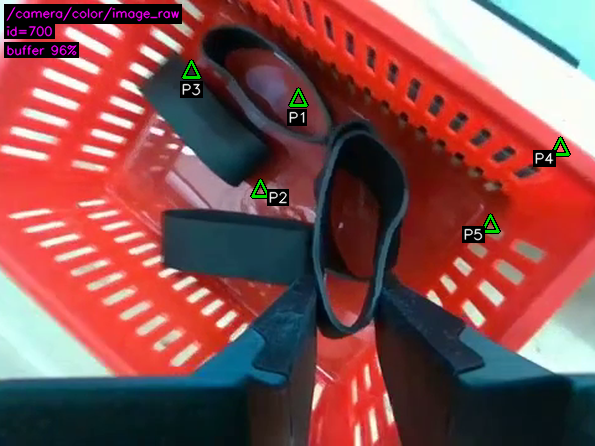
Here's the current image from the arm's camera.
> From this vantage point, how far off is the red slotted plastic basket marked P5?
12.4 cm
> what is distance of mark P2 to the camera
15.0 cm
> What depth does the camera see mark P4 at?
8.0 cm
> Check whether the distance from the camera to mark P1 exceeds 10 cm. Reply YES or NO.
YES
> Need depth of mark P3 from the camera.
13.8 cm
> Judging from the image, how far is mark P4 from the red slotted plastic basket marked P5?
4.8 cm
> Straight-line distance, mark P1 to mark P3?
3.7 cm
